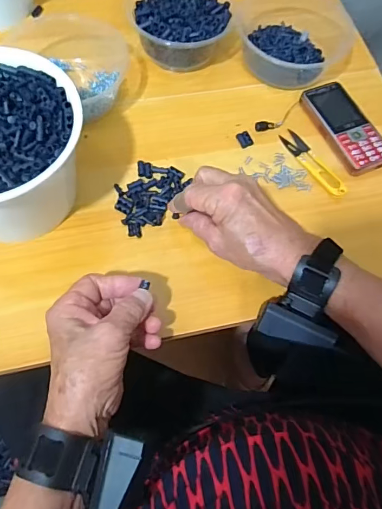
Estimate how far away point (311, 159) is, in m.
0.49
